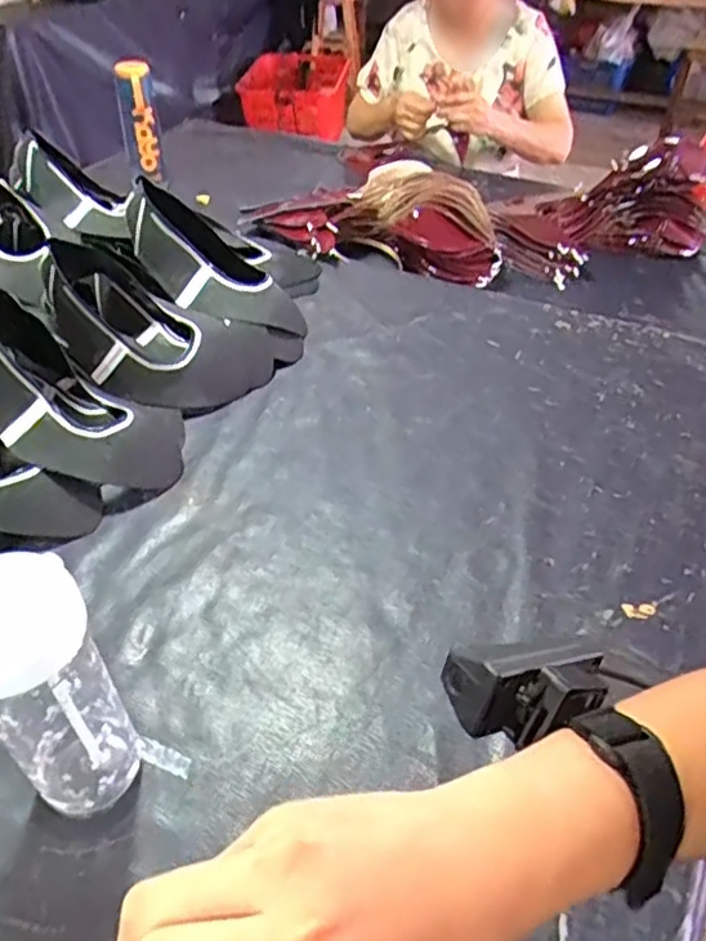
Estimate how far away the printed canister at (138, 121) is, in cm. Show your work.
Edge pixels: (135, 58), (154, 182)
True size ≈ 23.3 cm
Apparent size = √((154 - 135)² + (182 - 58)²) = 125 px
Focal length ≈ 740 px
Depth = focal length × true size / apparent size = 740 × 23.3 / 125 = 137.9 cm
